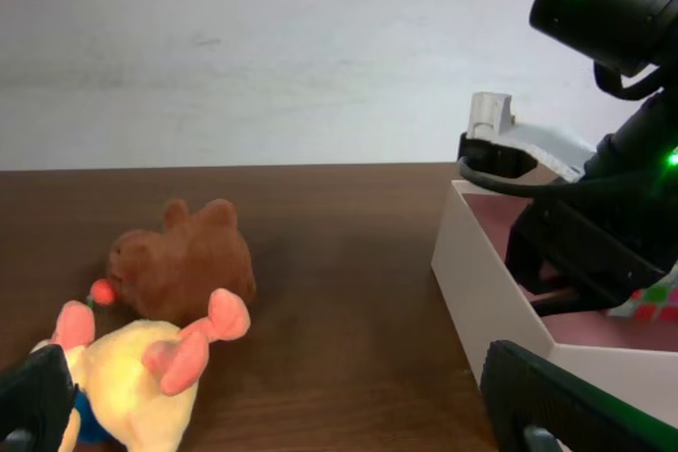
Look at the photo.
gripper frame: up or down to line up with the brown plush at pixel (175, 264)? down
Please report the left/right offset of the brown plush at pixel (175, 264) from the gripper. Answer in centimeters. left by 7.9
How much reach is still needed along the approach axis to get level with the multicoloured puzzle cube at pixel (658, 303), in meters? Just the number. 0.197
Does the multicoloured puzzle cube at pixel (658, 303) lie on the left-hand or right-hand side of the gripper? right
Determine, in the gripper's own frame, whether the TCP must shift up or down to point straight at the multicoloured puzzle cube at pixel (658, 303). down
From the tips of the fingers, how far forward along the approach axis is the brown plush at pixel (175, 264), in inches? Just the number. 8.0
